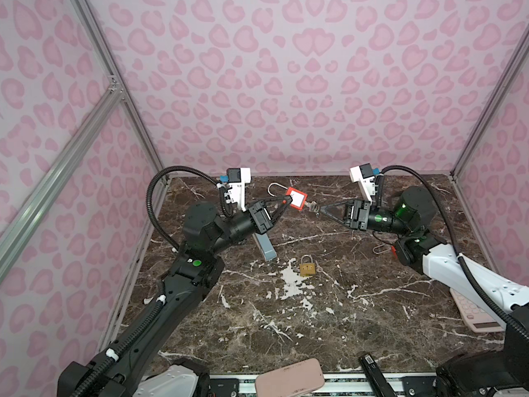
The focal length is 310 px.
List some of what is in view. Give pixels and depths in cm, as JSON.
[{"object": "brass padlock", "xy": [306, 269], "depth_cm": 95.2}, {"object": "pink smartphone", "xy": [282, 384], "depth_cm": 74.9}]
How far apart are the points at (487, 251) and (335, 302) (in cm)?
57.5
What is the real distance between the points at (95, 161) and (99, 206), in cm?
12.7
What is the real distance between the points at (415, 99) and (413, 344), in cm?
75.4
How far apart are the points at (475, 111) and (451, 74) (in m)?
0.192
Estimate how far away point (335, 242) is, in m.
1.030
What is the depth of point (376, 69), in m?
0.951
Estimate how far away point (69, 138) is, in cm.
76.6
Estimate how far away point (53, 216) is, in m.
0.731
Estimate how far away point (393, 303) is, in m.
0.897
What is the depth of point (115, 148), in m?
0.964
